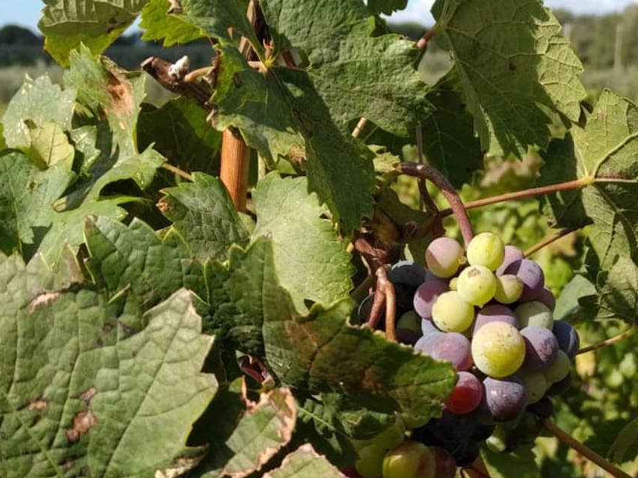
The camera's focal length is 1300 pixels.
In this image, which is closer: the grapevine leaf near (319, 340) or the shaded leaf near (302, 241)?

grapevine leaf

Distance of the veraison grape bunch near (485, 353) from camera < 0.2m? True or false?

False.

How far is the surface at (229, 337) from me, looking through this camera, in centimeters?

35.7

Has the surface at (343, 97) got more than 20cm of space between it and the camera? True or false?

True.

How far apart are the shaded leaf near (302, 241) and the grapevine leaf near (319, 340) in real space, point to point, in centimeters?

7.9

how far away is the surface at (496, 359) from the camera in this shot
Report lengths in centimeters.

38.3

